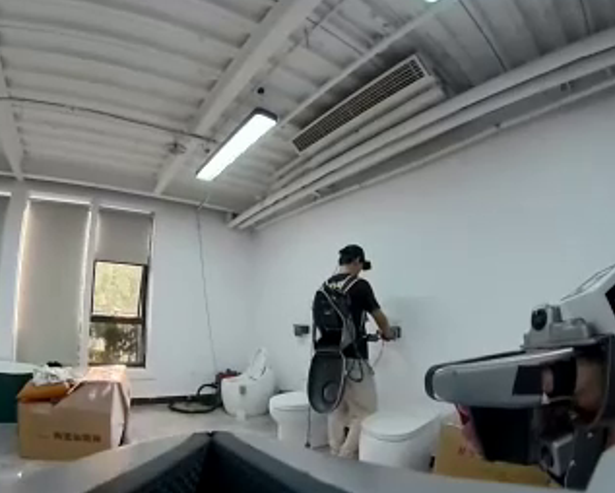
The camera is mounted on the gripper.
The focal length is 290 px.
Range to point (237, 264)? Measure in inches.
It's about 169 inches away.

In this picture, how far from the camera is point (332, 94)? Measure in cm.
About 241 centimeters.

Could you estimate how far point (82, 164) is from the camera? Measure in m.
The depth is 2.77 meters.

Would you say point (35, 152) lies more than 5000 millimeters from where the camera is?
No.

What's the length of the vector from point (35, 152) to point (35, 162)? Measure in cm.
Approximately 14 centimeters.

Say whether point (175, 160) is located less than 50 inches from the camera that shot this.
No.

